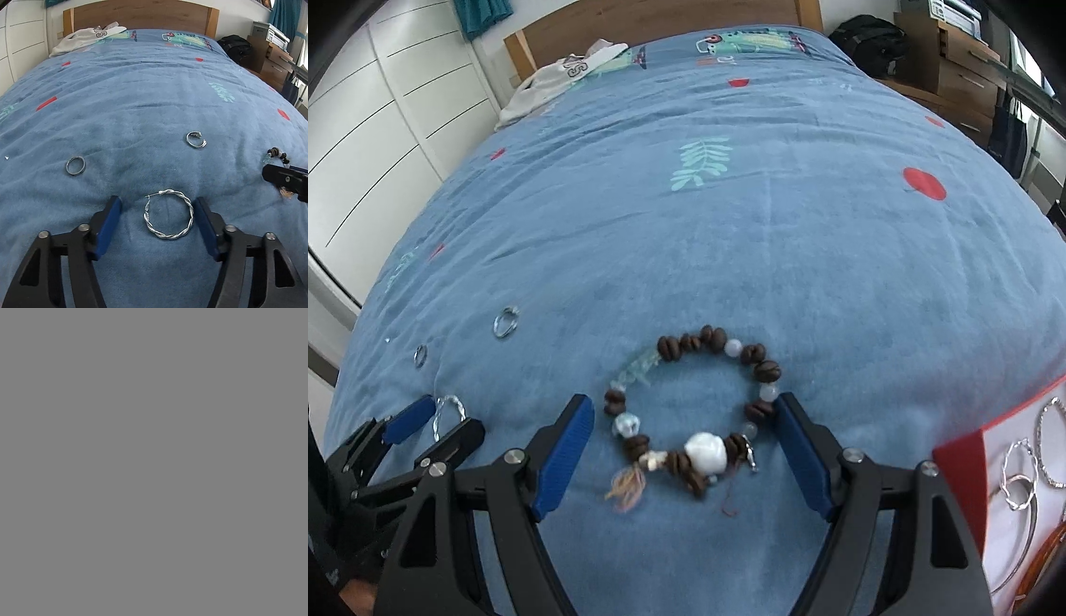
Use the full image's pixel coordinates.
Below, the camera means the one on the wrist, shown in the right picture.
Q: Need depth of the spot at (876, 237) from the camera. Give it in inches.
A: Measured from the camera, the spot at (876, 237) is 5.6 in away.
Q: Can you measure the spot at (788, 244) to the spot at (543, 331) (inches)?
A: A straight line from the spot at (788, 244) to the spot at (543, 331) would be 5.7 in long.
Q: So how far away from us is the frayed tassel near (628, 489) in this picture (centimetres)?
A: The frayed tassel near (628, 489) sits 9.9 cm from the camera.
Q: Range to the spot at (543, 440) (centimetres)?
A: The spot at (543, 440) lies at roughly 7.9 cm from the camera.
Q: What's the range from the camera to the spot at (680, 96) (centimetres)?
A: The range from the camera to the spot at (680, 96) is 37.2 cm.
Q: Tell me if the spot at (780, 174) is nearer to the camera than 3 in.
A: No
